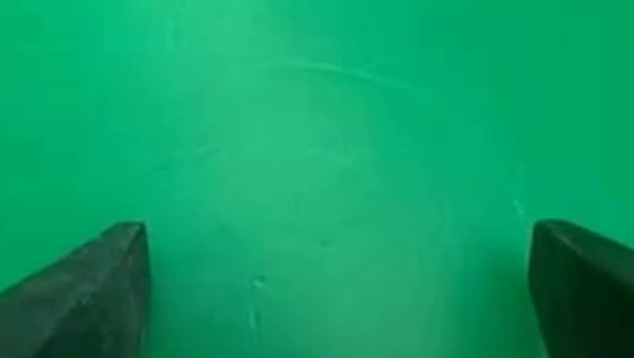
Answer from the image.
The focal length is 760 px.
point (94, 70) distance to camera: 13.4 centimetres
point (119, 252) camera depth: 9.4 centimetres
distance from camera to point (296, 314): 12.5 centimetres
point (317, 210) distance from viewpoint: 13.0 centimetres
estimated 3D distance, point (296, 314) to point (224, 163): 2.9 centimetres
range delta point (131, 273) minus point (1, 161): -3.0 centimetres
